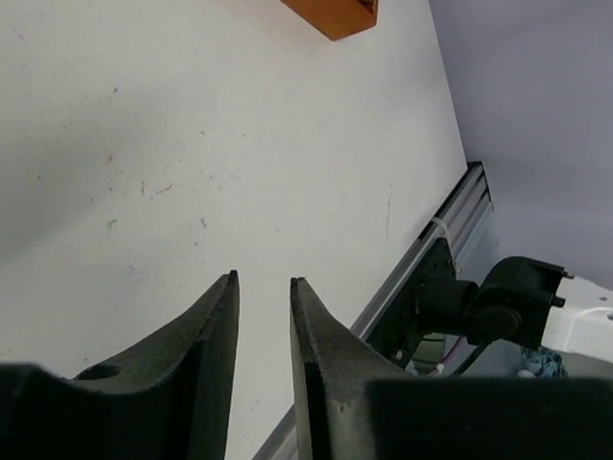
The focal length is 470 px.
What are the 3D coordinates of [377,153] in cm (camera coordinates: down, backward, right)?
(-8.2, -50.5, 7.6)

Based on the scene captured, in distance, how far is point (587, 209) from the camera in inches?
27.00

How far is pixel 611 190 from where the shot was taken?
654 mm

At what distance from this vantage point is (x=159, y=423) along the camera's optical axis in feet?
0.20

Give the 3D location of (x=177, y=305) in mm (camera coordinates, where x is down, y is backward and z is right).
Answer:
(51, -307, -86)

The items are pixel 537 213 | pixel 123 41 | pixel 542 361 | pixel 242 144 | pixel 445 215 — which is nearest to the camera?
pixel 123 41

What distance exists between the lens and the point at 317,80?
0.43 m

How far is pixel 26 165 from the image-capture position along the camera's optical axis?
235mm

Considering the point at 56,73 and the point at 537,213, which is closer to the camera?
the point at 56,73

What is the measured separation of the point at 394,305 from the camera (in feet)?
1.69

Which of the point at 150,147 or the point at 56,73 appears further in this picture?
the point at 150,147

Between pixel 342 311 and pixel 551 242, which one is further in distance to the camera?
pixel 551 242

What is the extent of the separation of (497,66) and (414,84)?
0.15 m

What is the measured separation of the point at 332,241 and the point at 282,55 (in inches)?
6.74

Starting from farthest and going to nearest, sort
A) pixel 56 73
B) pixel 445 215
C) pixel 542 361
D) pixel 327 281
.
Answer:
pixel 542 361 → pixel 445 215 → pixel 327 281 → pixel 56 73

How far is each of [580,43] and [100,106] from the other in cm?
57.1

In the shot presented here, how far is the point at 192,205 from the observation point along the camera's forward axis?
31.8cm

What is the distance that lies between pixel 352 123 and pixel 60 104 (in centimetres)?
28.7

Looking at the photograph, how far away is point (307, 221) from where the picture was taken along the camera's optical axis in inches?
16.28

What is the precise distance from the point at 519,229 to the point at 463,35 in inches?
12.45

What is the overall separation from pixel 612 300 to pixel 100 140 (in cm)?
44.7

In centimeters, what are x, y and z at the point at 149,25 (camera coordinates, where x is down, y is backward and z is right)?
(-13.1, -29.2, -10.0)

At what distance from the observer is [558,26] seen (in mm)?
581
